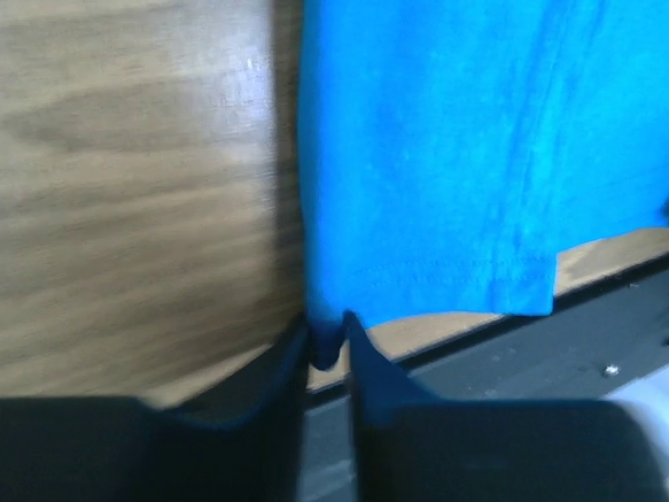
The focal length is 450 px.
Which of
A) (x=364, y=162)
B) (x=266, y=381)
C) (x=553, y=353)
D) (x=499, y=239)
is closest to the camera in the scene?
(x=266, y=381)

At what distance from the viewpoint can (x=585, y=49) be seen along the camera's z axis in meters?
0.138

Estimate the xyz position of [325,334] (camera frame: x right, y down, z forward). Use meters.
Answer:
(-0.003, 0.027, 0.144)

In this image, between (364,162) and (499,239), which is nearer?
(364,162)

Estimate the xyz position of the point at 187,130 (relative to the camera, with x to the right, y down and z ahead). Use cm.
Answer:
(-3.3, -2.7, 10.2)

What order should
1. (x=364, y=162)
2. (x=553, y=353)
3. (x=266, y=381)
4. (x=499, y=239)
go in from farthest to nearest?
1. (x=553, y=353)
2. (x=499, y=239)
3. (x=364, y=162)
4. (x=266, y=381)

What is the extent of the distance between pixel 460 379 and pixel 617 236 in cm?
10.7

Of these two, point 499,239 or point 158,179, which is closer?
point 158,179

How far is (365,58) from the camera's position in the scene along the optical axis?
0.107 metres

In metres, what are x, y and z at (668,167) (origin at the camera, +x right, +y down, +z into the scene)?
(0.148, -0.037, 0.195)

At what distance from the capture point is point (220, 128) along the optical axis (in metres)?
0.105

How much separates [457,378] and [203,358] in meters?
0.132

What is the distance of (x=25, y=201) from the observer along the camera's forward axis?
0.095m

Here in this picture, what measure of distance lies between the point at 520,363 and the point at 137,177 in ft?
0.716

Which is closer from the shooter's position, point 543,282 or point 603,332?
point 543,282

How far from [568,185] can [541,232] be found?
21mm

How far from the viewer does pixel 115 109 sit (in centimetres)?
9.4

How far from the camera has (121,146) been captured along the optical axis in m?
0.098

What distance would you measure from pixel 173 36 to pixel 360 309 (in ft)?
0.311

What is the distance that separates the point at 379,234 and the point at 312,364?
47 mm

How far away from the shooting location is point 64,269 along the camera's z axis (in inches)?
4.17

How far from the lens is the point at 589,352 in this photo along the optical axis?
0.280m

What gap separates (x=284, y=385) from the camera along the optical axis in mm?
87
